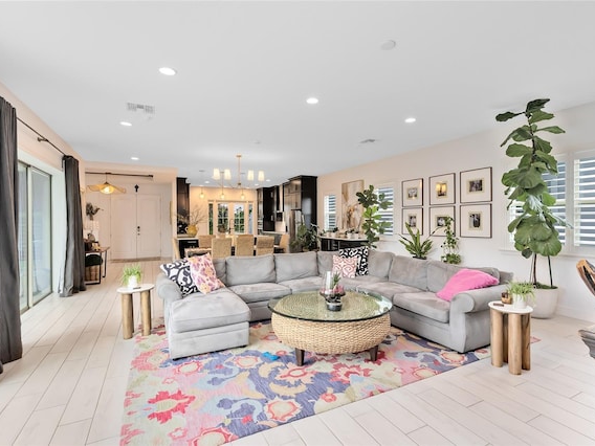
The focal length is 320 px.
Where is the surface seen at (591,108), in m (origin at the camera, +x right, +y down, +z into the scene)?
(3.70, -1.44, 3.96)

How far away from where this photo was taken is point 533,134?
4.24 m

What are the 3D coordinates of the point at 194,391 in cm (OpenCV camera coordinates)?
(-82, 134, 261)

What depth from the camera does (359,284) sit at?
4.57 m

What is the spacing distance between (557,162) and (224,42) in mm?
4555

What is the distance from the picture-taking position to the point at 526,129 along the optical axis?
3945 millimetres

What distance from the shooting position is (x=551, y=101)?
153 inches

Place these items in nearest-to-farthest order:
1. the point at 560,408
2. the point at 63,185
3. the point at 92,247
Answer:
1. the point at 560,408
2. the point at 63,185
3. the point at 92,247

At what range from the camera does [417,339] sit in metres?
3.59

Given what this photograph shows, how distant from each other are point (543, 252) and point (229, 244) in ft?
16.4

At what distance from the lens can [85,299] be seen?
558cm

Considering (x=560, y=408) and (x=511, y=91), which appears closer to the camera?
(x=560, y=408)

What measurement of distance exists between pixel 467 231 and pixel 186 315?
4.70 meters

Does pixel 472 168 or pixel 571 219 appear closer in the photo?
pixel 571 219

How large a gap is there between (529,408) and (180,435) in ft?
7.91

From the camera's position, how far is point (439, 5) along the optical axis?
83.8 inches

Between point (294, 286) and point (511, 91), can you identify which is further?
point (294, 286)

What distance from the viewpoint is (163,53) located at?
280 centimetres

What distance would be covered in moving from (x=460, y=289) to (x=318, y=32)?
2.86 meters

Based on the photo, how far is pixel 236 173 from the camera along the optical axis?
9518 mm

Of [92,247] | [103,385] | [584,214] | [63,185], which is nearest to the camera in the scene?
[103,385]

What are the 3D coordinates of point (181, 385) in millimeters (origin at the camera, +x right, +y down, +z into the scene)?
(-946, 1337, 2698)

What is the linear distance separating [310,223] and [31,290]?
686 cm
